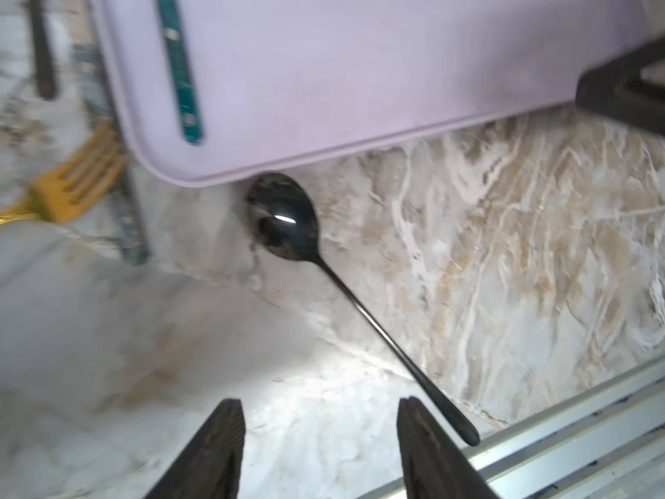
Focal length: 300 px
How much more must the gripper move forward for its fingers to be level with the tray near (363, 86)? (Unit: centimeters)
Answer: approx. 16 centimeters
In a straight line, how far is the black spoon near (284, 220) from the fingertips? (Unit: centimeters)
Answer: approx. 10 centimeters
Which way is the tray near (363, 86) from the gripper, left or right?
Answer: right
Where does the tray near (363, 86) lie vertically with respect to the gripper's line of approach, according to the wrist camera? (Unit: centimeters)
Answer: 9 centimeters up
